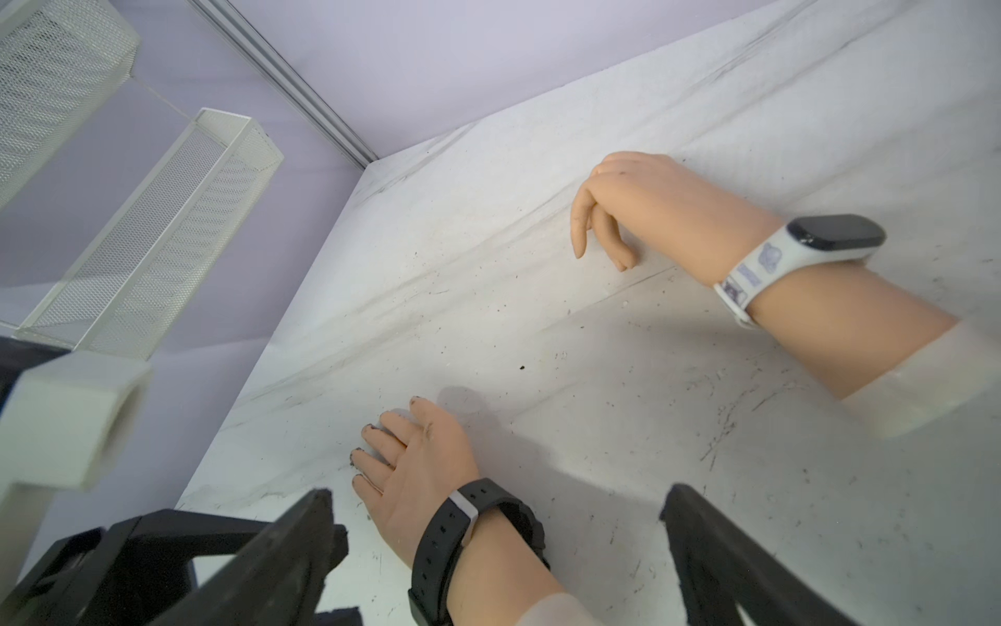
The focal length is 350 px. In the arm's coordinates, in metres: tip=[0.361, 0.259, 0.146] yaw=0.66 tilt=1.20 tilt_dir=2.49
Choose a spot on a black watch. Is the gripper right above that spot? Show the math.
Black watch: at (474, 498)
Spot straight below the gripper: (633, 551)
Error right in the picture ~ -0.060 m
Error up in the picture ~ 0.019 m
Picture right, in the arm's axes = (cos(yaw), sin(yaw)) = (cos(0.66), sin(0.66)) = (0.790, 0.613)
Picture up, in the arm's axes = (-sin(yaw), cos(yaw)) = (-0.613, 0.790)
Move = error right * picture right + error up * picture up = -0.060 * (0.790, 0.613) + 0.019 * (-0.613, 0.790) = (-0.059, -0.022) m
Target = tip + move = (0.361, 0.259) + (-0.059, -0.022) = (0.302, 0.237) m
Length of the move = sqrt((-0.059)**2 + (-0.022)**2) = 0.063 m
Lined up (within 0.02 m)? 0.063 >= 0.02, so no
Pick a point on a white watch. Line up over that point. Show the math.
White watch: at (815, 240)
Spot straight below the gripper: (633, 551)
Error right in the picture ~ 0.110 m
Error up in the picture ~ 0.083 m
Picture right, in the arm's axes = (cos(yaw), sin(yaw)) = (cos(0.66), sin(0.66)) = (0.790, 0.613)
Picture up, in the arm's axes = (-sin(yaw), cos(yaw)) = (-0.613, 0.790)
Move = error right * picture right + error up * picture up = 0.110 * (0.790, 0.613) + 0.083 * (-0.613, 0.790) = (0.036, 0.133) m
Target = tip + move = (0.361, 0.259) + (0.036, 0.133) = (0.397, 0.392) m
Length of the move = sqrt(0.036**2 + 0.133**2) = 0.138 m
Lined up before the move (within 0.02 m)? 0.138 >= 0.02, so no
